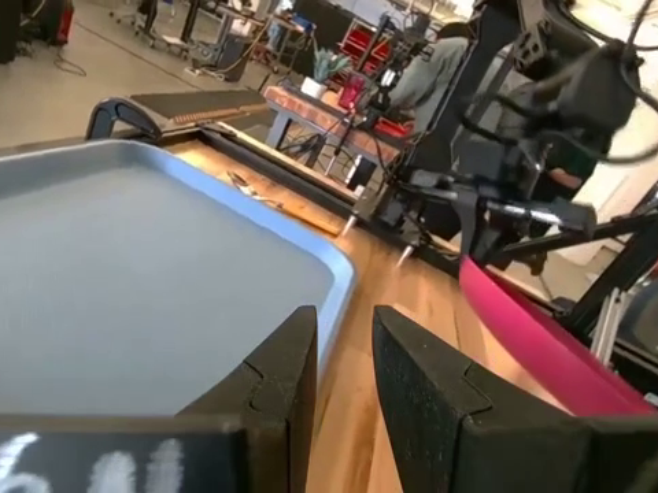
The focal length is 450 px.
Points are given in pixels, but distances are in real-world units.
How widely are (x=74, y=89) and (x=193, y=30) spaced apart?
8.142ft

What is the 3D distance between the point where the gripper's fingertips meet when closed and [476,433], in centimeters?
5.5

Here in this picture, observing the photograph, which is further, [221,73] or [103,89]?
[221,73]

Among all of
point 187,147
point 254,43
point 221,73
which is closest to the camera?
point 187,147

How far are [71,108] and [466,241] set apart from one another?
10.036 feet

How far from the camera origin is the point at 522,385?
1.801 feet

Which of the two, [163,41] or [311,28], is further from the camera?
[163,41]

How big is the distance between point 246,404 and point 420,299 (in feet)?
1.935

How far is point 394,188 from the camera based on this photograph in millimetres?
762

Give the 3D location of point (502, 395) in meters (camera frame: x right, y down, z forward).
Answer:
(0.025, 0.022, 0.065)

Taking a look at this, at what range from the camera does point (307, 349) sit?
0.261ft

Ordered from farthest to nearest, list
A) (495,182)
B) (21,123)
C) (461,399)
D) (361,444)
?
(21,123) > (495,182) > (361,444) > (461,399)

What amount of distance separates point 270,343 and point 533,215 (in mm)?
407

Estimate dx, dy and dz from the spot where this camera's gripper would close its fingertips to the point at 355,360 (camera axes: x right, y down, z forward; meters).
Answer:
(0.020, 0.091, 0.322)

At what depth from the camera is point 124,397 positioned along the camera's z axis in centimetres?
27.6

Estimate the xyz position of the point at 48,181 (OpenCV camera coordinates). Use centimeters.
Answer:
(-28.6, -6.6, 43.7)

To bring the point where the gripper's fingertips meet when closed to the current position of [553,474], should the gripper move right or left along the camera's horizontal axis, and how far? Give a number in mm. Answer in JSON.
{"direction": "right", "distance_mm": 16}

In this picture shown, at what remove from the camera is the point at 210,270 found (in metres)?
0.447

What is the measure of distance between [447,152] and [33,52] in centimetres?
386.3

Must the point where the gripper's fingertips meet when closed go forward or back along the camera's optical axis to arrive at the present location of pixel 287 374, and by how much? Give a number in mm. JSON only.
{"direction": "back", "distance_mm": 41}

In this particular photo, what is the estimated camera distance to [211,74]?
499.9cm

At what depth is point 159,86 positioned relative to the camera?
4031 mm

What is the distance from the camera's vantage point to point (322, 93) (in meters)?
2.012

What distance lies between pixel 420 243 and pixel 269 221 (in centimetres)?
30.7

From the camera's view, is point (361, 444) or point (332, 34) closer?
point (361, 444)

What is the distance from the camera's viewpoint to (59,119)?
255.8 centimetres

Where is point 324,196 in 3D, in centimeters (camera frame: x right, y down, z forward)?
(-1.0, -8.8, 78.2)
